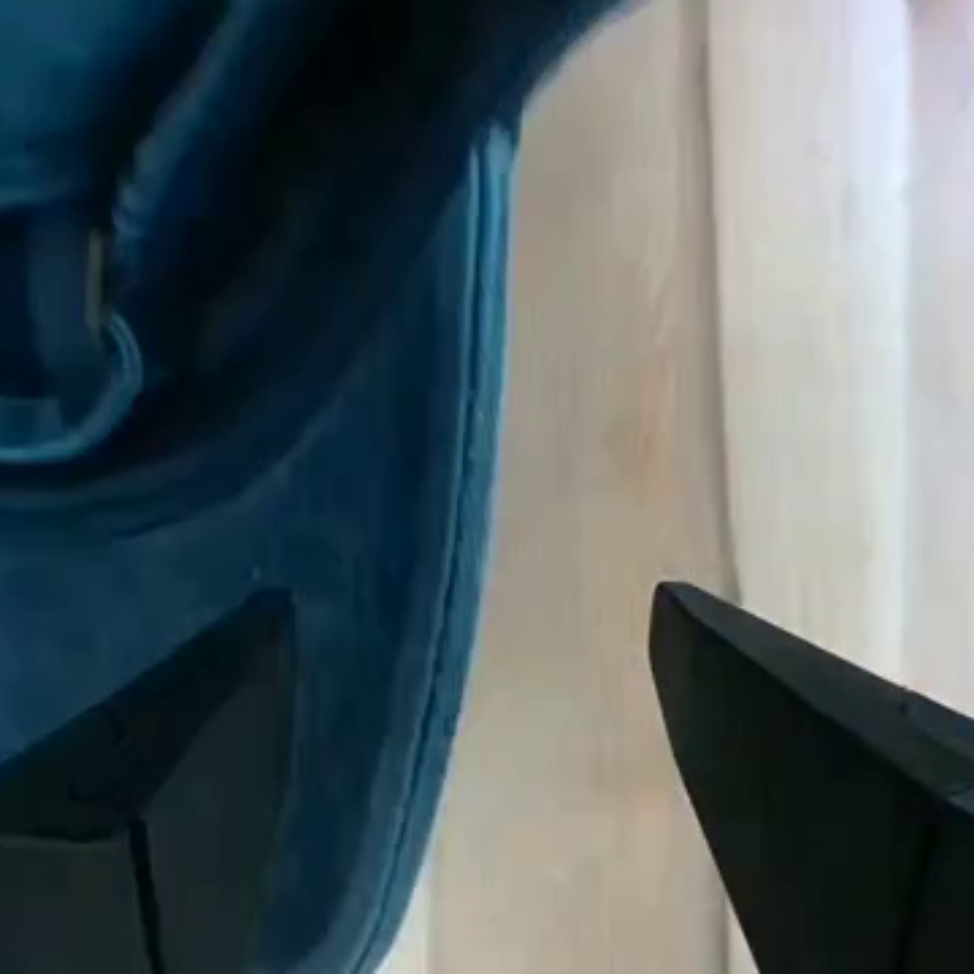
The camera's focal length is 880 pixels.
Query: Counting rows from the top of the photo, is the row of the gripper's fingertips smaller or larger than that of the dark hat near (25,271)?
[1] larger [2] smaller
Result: [1]
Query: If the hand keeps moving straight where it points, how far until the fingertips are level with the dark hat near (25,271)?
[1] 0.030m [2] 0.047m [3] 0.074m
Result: [2]
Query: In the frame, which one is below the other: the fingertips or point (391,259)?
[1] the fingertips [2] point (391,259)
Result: [1]
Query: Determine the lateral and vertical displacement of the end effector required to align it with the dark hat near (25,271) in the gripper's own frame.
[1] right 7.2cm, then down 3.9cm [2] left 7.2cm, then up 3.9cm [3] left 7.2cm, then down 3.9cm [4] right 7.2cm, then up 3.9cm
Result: [2]
